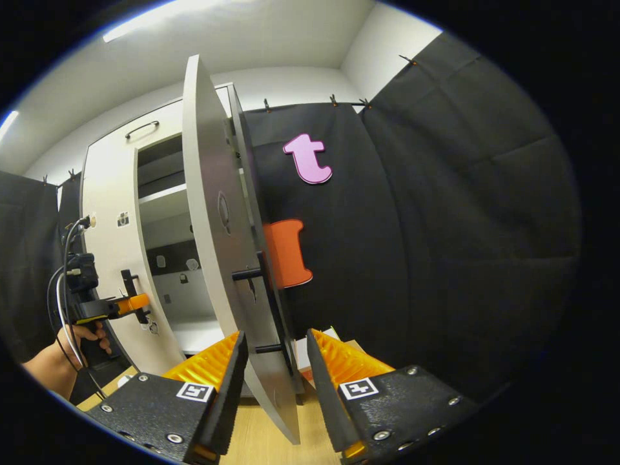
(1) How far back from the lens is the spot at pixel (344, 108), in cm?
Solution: It's roughly 88.1 cm from the lens.
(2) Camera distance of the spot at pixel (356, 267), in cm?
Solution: About 77.7 cm from the camera.
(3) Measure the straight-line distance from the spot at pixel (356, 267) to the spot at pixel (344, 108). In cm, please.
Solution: Looks like 88.3 cm.
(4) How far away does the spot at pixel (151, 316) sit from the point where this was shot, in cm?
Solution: I'd estimate 29.2 cm.
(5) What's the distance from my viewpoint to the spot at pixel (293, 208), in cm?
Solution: The spot at pixel (293, 208) sits about 76.1 cm away.
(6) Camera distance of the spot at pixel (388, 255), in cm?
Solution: It's roughly 80.2 cm from the lens.
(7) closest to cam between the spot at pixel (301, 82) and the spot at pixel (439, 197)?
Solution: The spot at pixel (439, 197), I think.
